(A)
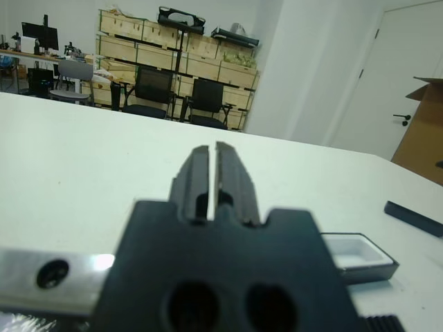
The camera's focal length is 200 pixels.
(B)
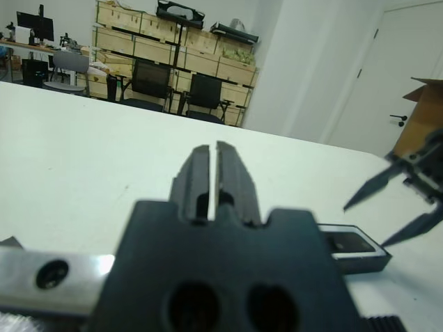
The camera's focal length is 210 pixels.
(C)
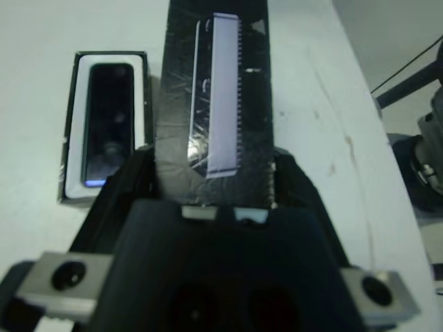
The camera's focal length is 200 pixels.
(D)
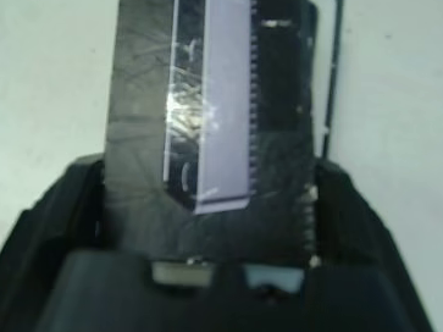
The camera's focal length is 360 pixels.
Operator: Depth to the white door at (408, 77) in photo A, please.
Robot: 1.80 m
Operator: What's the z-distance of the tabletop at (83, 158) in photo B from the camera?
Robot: 0.27 m
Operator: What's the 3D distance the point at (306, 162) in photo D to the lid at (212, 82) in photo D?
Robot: 0.03 m
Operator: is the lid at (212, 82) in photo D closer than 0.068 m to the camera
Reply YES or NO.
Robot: NO
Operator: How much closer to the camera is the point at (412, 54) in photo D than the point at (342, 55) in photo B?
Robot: 2.11 m
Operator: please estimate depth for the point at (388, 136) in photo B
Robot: 2.03 m
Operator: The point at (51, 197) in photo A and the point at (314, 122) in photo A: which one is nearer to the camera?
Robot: the point at (51, 197) in photo A
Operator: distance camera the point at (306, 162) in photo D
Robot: 0.10 m
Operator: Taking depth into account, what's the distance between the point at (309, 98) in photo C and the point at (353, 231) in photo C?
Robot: 0.13 m
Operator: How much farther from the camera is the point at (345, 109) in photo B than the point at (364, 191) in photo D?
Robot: 2.34 m
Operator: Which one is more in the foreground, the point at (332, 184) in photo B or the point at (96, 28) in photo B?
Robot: the point at (332, 184) in photo B
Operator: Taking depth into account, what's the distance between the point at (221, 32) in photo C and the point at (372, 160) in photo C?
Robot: 0.18 m
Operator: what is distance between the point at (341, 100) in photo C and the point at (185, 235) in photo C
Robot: 0.23 m
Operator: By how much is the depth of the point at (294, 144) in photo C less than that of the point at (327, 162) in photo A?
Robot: 0.37 m
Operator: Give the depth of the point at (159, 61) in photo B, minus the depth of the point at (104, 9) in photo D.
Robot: 2.14 m
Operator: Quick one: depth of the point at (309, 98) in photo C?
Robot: 0.20 m
